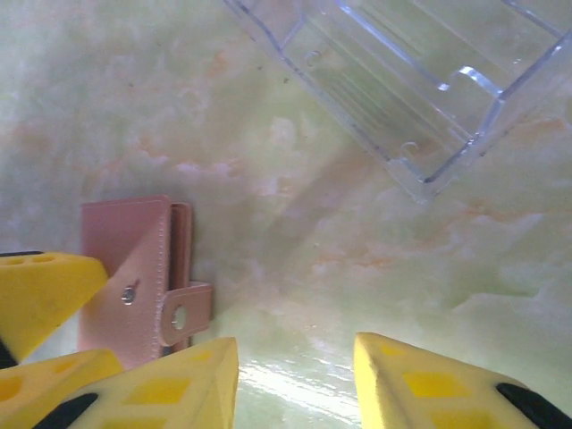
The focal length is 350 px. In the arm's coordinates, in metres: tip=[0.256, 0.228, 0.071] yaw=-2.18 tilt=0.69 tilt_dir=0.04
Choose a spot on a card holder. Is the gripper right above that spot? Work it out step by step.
Card holder: at (147, 310)
Spot straight below the gripper: (358, 312)
Offset right in the picture ≈ -0.106 m
Offset up in the picture ≈ -0.002 m
Picture right, in the arm's axes = (cos(yaw), sin(yaw)) = (cos(-2.18), sin(-2.18)) = (-0.572, -0.820)
Picture up, in the arm's axes = (-sin(yaw), cos(yaw)) = (0.820, -0.572)
Move = offset right · picture right + offset up · picture up = -0.106 · (-0.572, -0.820) + (-0.002) · (0.820, -0.572) = (0.059, 0.088) m
New position = tip + move = (0.256, 0.228) + (0.059, 0.088) = (0.315, 0.316) m
Distance to move = √(0.059² + 0.088²) = 0.106 m
Lined up (within 0.02 m)? 0.106 ≥ 0.02, so no
